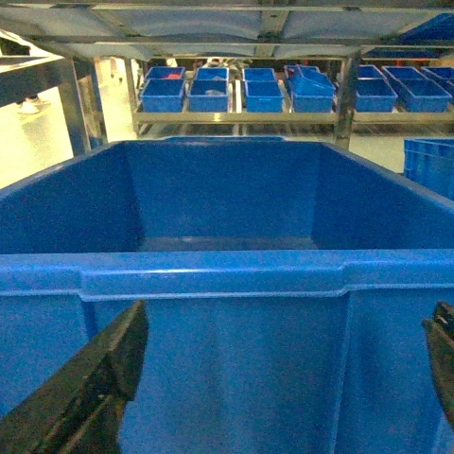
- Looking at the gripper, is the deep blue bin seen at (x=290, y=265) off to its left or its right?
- right
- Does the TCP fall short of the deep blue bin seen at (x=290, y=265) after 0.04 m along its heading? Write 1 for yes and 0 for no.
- 1
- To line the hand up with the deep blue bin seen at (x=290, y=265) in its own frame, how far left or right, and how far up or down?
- 0.011 m to the right and 0.033 m down
